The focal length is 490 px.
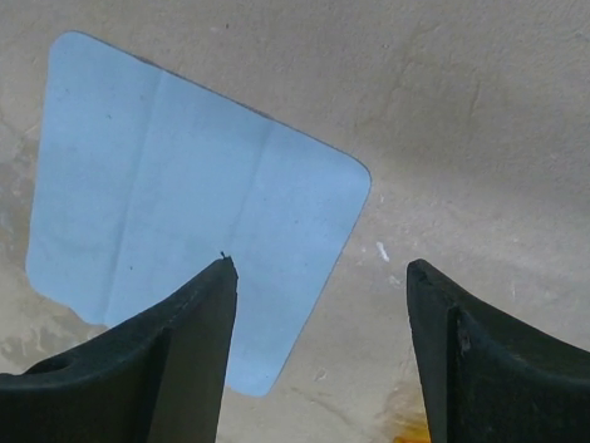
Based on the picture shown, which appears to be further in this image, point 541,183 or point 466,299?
point 541,183

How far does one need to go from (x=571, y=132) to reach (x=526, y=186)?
24mm

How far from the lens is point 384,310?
21.0cm

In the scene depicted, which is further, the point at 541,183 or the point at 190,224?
the point at 190,224

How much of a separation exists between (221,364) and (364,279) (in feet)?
0.294

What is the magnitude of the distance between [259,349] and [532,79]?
164 millimetres

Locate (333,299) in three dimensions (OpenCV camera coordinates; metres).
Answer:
(0.017, 0.034, 0.214)

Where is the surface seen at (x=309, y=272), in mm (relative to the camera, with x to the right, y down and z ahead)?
(6, 22, 212)

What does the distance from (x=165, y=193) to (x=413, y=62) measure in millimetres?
116

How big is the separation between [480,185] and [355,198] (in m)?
0.047

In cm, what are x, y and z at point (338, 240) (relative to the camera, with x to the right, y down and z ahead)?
(1.8, 0.8, 20.2)

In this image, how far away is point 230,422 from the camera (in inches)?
10.27

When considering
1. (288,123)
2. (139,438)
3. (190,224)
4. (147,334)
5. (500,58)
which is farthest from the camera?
(190,224)

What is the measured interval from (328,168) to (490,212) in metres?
0.063

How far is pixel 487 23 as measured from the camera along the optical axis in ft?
0.515

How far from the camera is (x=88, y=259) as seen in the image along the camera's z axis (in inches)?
9.47

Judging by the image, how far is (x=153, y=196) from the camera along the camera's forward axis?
217 millimetres

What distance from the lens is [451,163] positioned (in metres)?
0.178

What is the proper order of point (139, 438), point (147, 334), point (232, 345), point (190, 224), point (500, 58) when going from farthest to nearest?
point (232, 345), point (190, 224), point (500, 58), point (147, 334), point (139, 438)

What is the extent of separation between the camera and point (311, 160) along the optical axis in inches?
7.53

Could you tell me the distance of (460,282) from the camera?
0.642ft

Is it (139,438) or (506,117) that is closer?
(139,438)

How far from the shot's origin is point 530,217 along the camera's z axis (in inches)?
7.01
